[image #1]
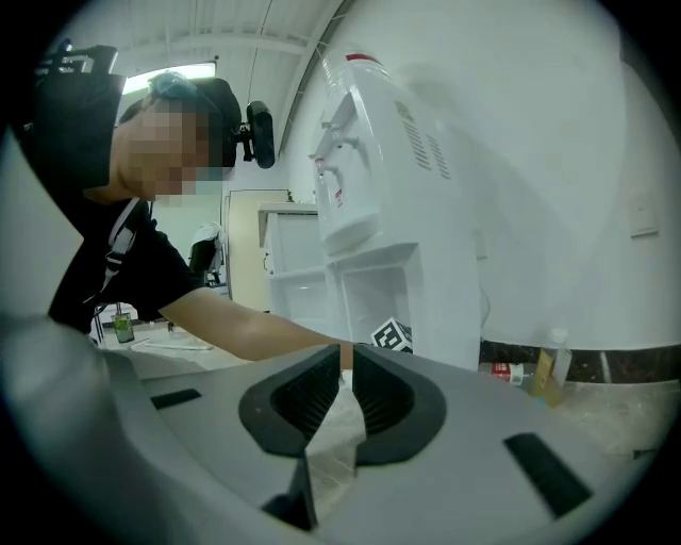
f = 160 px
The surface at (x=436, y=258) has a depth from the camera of 24.3 cm.
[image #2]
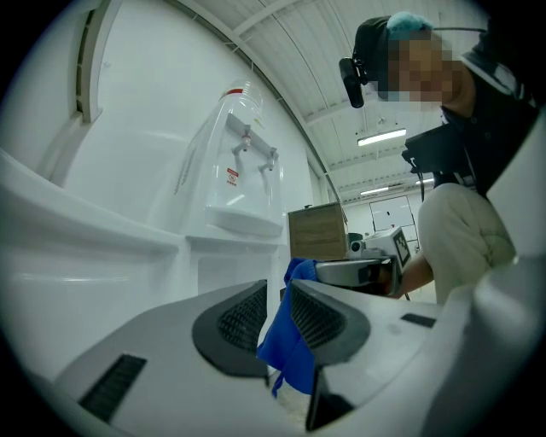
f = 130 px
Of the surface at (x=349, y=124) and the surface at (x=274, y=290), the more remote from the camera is the surface at (x=349, y=124).
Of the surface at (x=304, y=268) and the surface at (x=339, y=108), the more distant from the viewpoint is the surface at (x=339, y=108).
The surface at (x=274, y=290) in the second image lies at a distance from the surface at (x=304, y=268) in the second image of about 28.6 cm.
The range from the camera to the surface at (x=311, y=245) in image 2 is 99.5 cm.
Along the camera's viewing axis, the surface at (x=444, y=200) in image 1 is 27.6 cm out.
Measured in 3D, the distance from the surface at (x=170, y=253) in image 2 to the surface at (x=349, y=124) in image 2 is 289.5 cm.
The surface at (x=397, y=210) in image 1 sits 21.0 cm from the camera.
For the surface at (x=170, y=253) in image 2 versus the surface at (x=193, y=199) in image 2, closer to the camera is the surface at (x=170, y=253) in image 2.
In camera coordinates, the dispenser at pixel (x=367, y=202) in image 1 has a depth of 29.2 cm.
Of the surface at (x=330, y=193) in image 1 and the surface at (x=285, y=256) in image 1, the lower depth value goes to the surface at (x=330, y=193) in image 1.
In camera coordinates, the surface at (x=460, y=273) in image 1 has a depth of 28.3 cm.
